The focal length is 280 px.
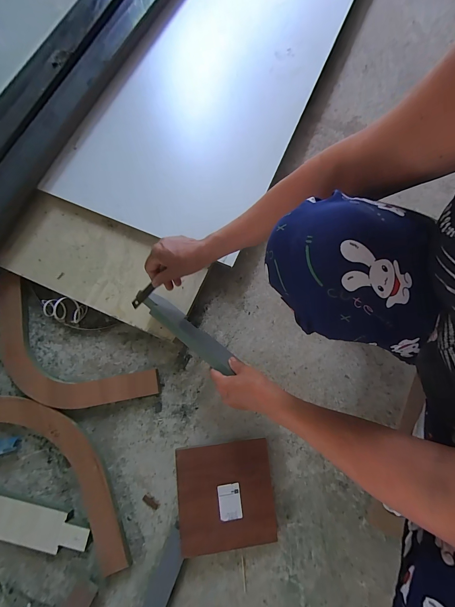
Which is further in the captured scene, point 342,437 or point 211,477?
point 211,477

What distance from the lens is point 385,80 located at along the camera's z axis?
2.257 feet

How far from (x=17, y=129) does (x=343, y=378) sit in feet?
2.902

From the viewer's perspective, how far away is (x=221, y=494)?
0.506 m

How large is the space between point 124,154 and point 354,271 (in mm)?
672

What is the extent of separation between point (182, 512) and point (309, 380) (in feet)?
1.101

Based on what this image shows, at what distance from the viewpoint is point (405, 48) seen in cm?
71.1

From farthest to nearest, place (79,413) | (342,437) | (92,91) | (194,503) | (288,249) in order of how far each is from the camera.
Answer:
1. (92,91)
2. (79,413)
3. (194,503)
4. (342,437)
5. (288,249)

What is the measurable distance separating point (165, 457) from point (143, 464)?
4.2 centimetres

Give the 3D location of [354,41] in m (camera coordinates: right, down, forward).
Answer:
(0.325, -0.657, 0.705)

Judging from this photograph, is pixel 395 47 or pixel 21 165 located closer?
pixel 21 165

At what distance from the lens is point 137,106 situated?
2.205 feet

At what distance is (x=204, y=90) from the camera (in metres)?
0.701

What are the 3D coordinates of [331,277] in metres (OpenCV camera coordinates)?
(0.086, -0.020, 0.224)

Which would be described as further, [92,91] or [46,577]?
[92,91]

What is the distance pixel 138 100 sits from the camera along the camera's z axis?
2.202ft

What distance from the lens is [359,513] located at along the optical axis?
0.510 m

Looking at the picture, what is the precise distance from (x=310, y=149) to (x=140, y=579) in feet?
3.142

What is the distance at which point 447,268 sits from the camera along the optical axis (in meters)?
0.217

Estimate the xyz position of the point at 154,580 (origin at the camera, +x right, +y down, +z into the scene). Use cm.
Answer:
(-12.8, 49.9, 49.8)

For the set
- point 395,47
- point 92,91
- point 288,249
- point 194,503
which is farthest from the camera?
point 395,47

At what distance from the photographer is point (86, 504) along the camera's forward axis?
1.758 feet

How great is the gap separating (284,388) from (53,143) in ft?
2.359
